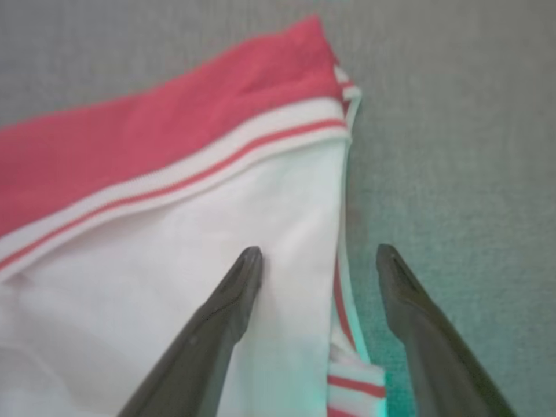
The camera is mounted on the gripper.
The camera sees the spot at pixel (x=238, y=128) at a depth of 12.4 centimetres.
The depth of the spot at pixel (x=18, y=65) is 18.2 centimetres.
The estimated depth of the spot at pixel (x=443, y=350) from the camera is 6.0 centimetres.
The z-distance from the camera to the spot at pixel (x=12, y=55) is 18.6 centimetres.
